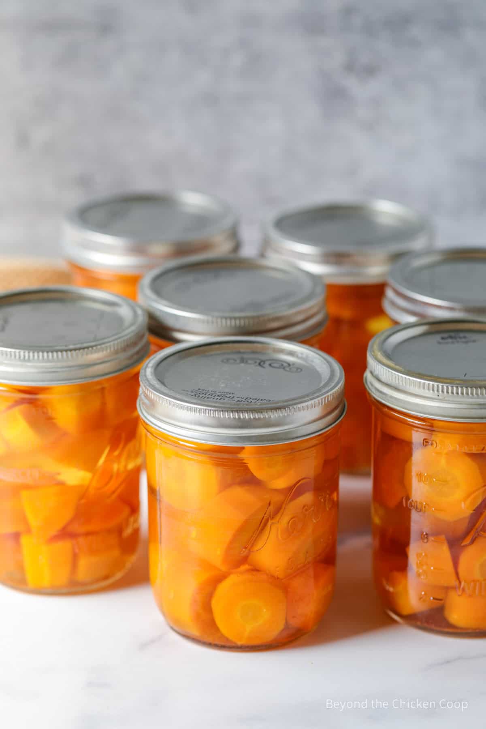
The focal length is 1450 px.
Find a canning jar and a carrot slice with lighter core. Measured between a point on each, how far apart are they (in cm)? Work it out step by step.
Canning jar: at (241, 488), depth ≈ 63.0 cm
Carrot slice with lighter core: at (250, 608), depth ≈ 64.5 cm
Gap across the image ≈ 5.5 cm
Depth gap = 64.5 − 63.0 = 1.5 cm
Distance = √(gap across the image² + depth gap²) = √(5.5² + 1.5²) = 5.7 cm
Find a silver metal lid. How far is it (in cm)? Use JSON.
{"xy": [242, 391], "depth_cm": 64.9}
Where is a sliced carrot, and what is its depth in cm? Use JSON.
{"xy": [188, 595], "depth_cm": 65.6}
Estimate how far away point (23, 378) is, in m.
0.669
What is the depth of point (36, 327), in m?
0.712
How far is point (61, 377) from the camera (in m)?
0.671
